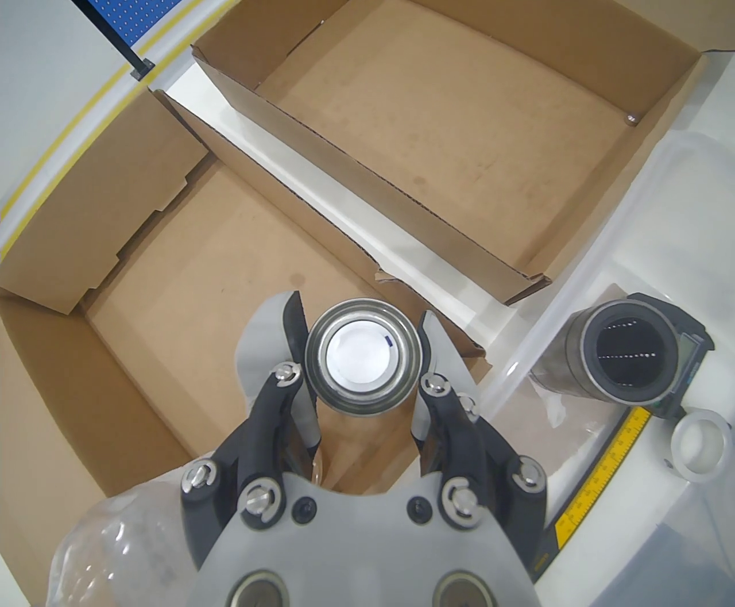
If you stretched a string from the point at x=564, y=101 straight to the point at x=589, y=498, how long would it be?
They're about 0.310 meters apart.

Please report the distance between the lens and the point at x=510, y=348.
The point at x=510, y=348 sits about 0.198 meters away.

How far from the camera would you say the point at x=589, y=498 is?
Its depth is about 0.169 meters.

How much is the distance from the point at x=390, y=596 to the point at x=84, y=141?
I get 2.340 meters.

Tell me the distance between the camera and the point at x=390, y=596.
Somewhere near 0.046 meters.

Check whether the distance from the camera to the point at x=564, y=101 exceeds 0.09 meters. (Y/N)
Y.

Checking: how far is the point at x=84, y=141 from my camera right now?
Looks like 1.420 meters.

